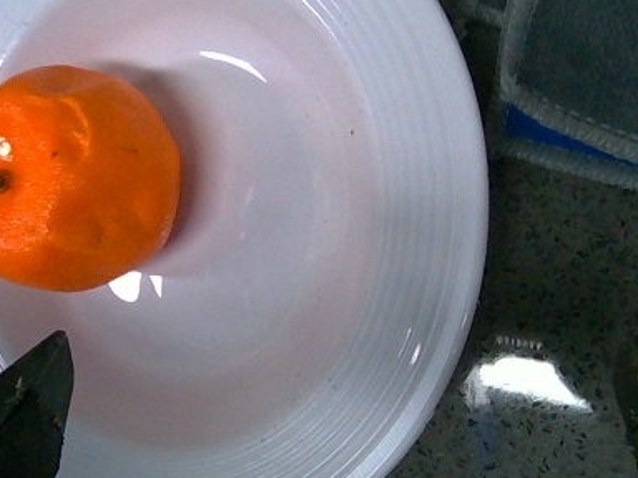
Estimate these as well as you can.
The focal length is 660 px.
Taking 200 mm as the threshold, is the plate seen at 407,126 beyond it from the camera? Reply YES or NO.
NO
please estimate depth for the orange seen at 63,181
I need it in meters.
0.182 m
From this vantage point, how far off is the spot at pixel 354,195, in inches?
7.6 in
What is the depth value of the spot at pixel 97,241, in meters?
0.191 m
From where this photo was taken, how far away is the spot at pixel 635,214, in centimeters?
18.2 cm
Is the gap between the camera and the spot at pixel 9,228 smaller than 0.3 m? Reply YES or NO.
YES
